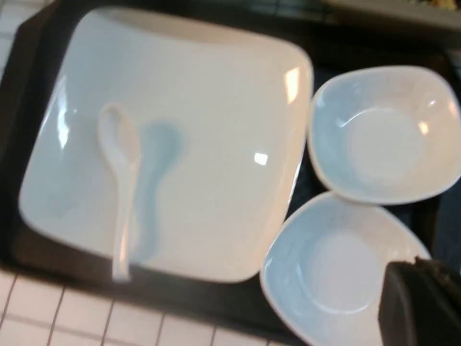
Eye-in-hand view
The 3D distance between the plate seen at (x=208, y=82) and the dish seen at (x=387, y=143) comes to 183 millimetres.
The width across the plate seen at (x=208, y=82) works out to 250 millimetres.
The plate seen at (x=208, y=82) appears at a camera distance of 430 millimetres.
The distance between the lens and the dish seen at (x=387, y=143) is 412 millimetres.
